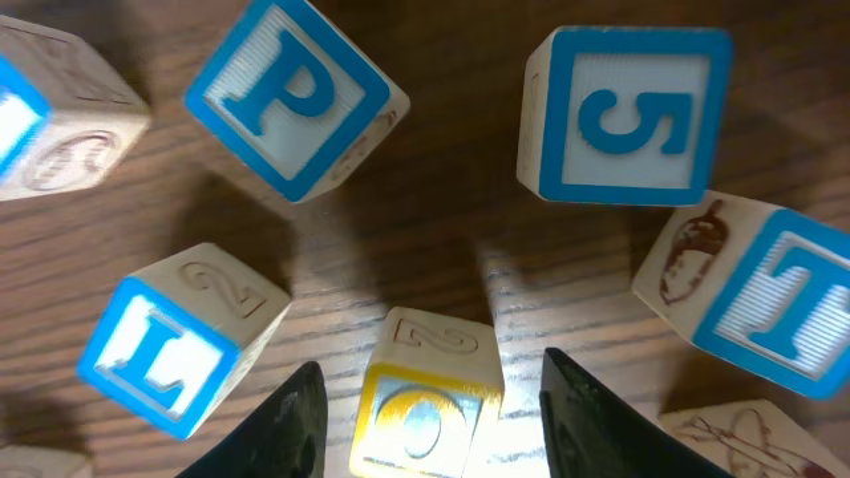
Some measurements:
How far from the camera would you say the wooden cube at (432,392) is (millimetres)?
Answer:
90 mm, roughly.
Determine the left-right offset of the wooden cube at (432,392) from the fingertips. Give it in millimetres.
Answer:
Around 3 mm to the right.
